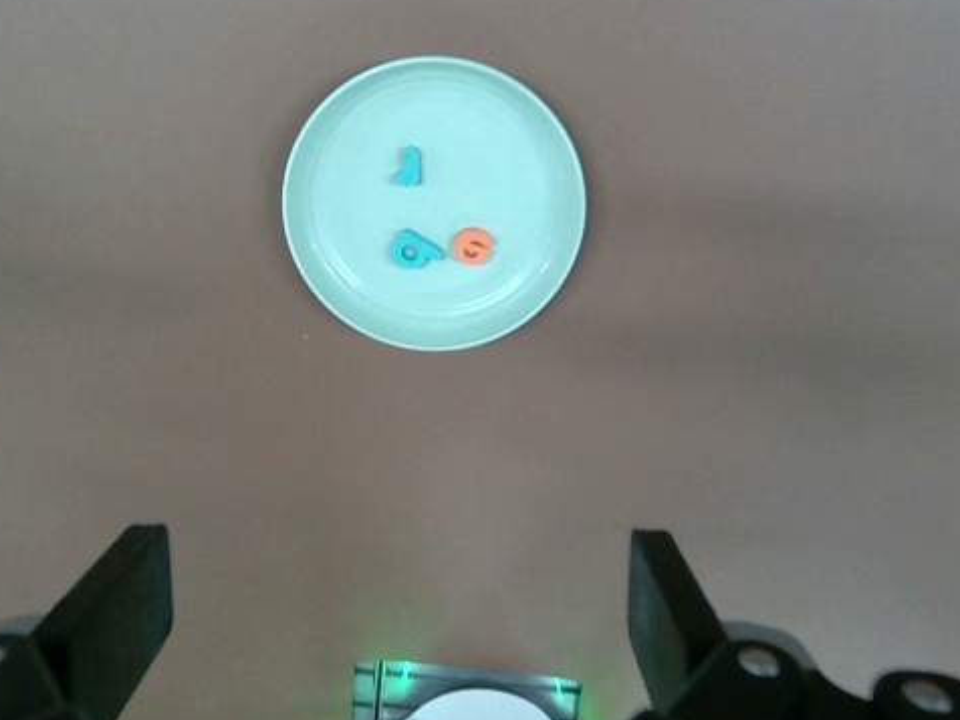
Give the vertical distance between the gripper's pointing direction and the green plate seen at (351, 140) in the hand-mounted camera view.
3.9 inches up

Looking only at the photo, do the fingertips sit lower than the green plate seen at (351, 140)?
yes

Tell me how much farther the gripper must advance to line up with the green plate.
14.4 inches

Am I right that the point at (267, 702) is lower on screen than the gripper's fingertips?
yes

